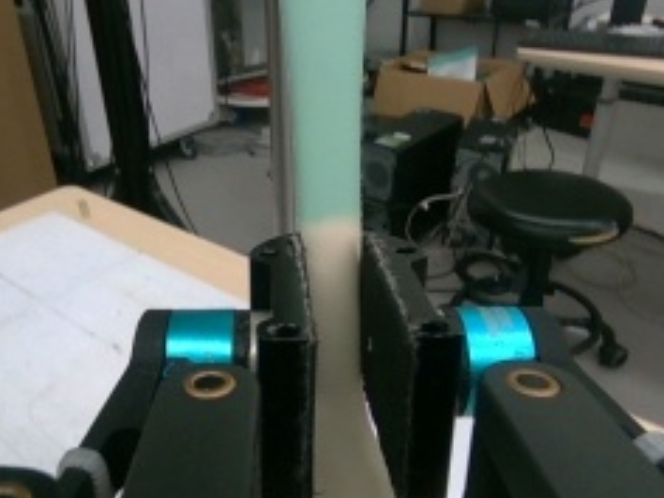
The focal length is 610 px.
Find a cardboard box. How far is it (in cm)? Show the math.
Pixel: (490, 97)
Edges: (379, 82), (528, 89)
Apparent size = √((528 − 379)² + (89 − 82)²) = 149 px
Physical size ≈ 71.0 cm
Distance = focal length × physical size / apparent size = 610 × 71.0 / 149 = 290.7 cm
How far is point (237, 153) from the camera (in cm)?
286.7
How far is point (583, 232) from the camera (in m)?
1.133
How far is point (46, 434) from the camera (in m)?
0.484
